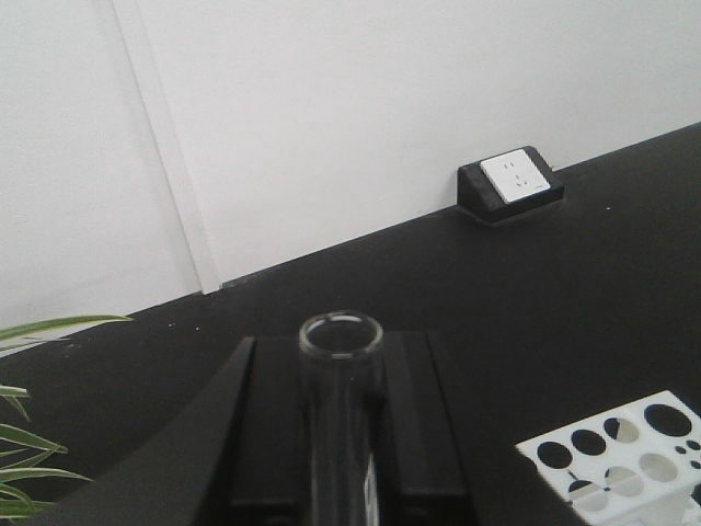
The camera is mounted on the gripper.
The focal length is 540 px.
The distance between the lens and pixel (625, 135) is 102 cm.
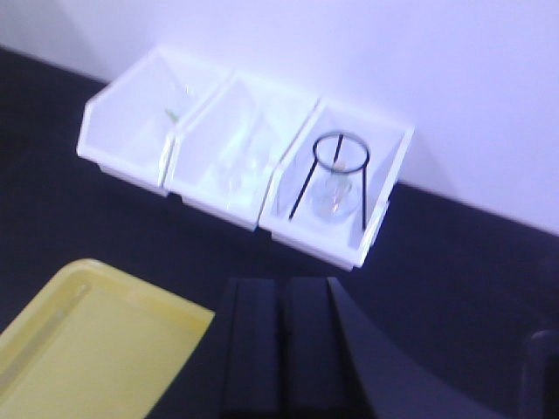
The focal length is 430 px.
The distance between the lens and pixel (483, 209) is 72 cm.
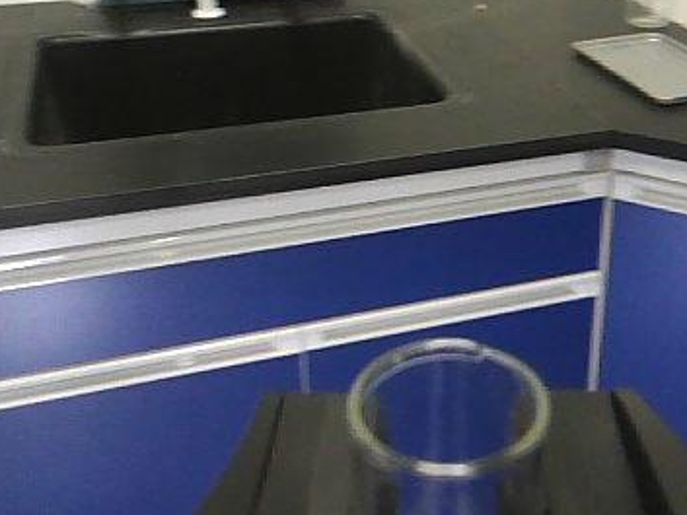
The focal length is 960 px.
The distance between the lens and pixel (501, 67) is 126 cm.
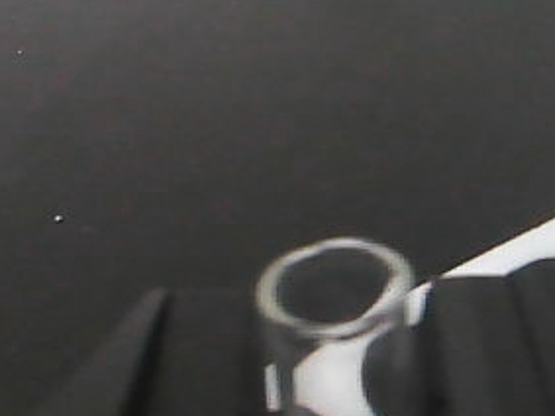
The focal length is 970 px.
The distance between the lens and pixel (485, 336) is 10 cm.
